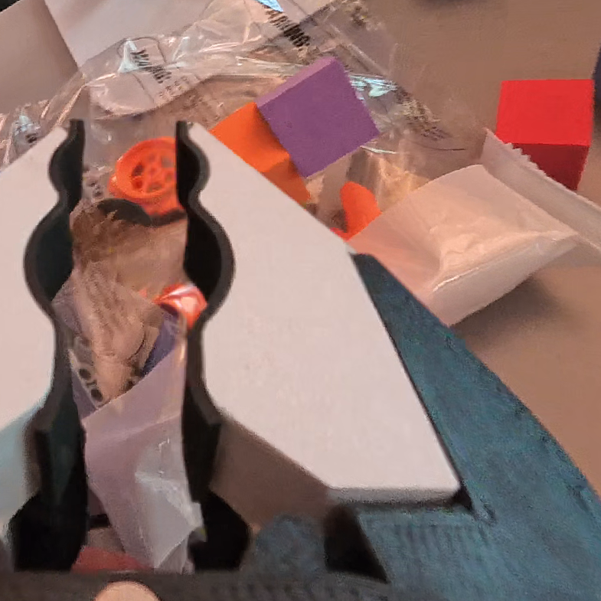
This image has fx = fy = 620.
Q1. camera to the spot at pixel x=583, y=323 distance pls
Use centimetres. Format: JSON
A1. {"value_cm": 20.8}

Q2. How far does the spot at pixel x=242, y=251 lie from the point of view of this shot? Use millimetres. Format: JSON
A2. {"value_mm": 96}

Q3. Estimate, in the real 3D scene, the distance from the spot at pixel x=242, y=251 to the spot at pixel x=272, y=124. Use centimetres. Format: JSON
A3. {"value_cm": 9.0}

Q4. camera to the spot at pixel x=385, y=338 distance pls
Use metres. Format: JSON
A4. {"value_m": 0.087}

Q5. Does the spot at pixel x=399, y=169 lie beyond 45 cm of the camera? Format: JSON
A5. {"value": false}

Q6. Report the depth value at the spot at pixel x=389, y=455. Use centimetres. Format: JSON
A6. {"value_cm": 7.5}

